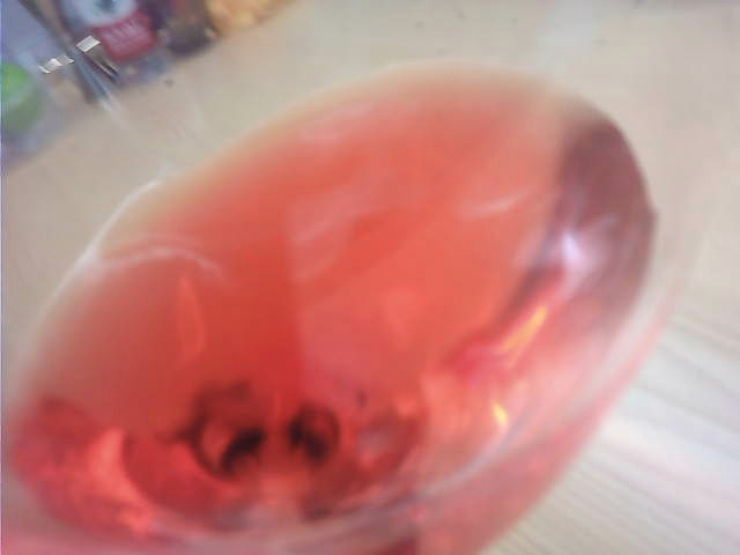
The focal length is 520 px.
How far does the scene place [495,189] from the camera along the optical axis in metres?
0.34

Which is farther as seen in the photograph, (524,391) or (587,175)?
(587,175)

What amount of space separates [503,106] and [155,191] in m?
0.33

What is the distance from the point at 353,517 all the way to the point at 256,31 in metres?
0.79

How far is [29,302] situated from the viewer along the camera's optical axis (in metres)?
0.43

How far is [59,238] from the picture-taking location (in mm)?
496

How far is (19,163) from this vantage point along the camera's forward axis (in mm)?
702

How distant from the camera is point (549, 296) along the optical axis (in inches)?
10.58

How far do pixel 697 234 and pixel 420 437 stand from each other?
0.17m

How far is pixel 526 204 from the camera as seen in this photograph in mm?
322

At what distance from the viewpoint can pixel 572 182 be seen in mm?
321

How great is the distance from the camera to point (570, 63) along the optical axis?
0.43m

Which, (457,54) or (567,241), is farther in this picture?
(457,54)

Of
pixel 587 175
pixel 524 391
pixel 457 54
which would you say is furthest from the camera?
pixel 457 54

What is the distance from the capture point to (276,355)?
300 mm

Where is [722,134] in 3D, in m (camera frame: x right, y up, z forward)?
(0.201, 0.082, 0.307)

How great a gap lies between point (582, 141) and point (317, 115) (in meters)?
0.28

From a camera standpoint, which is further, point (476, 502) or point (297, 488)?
point (297, 488)

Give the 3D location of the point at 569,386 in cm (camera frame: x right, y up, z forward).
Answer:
(8.3, -4.8, 22.8)

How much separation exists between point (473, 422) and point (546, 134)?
22.5cm

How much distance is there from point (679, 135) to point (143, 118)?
61.1cm

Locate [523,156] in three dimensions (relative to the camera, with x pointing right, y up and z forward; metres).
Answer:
(0.100, 0.081, 0.358)

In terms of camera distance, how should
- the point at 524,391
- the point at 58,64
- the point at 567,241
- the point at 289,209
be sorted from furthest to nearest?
the point at 58,64, the point at 289,209, the point at 567,241, the point at 524,391
